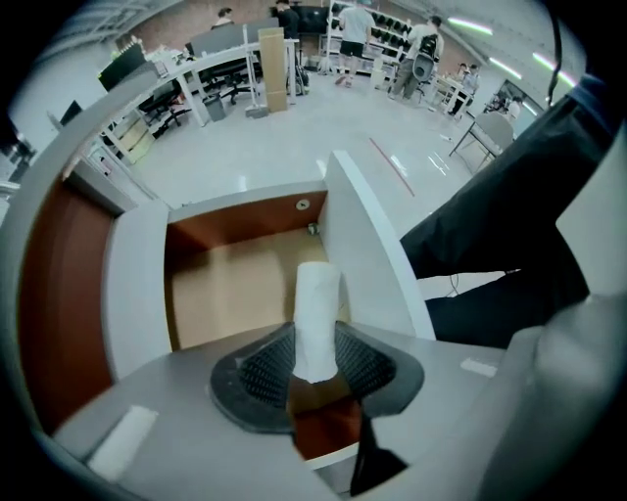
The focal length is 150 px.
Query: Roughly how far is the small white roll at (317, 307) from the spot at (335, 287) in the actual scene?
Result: ~0.021 m
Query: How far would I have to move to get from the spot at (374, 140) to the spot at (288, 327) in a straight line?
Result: ~1.558 m
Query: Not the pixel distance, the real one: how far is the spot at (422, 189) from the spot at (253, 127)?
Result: ~1.617 m
